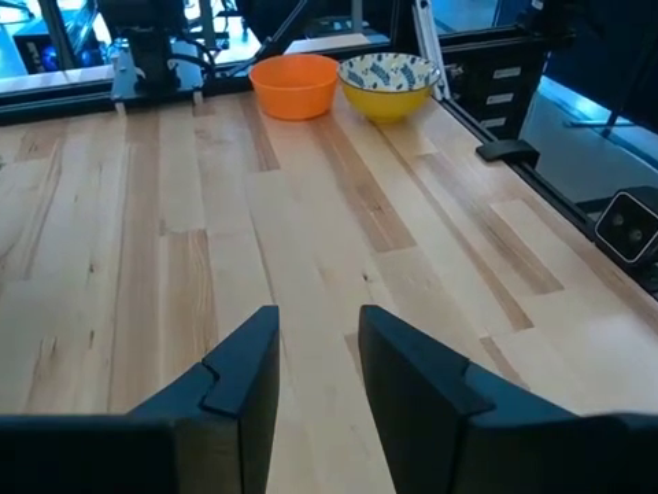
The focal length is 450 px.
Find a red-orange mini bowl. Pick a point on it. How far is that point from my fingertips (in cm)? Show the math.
Where the fingertips would meet: pixel (322, 329), depth ≈ 11.0 cm
Red-orange mini bowl: pixel (303, 89), depth ≈ 53.4 cm
Ahead = object depth − fingertip depth = 53.4 − 11.0 = 42.4 cm
Right of the fingertips ≈ 1.7 cm
Down from the fingertips ≈ -21.3 cm
Distance = √(ahead² + right² + down²) = √(42.4² + 1.7² + (-21.3)²) = 47.5 cm
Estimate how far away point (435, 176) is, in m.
0.459
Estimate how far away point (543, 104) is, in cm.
243.0
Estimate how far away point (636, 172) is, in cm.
191.0
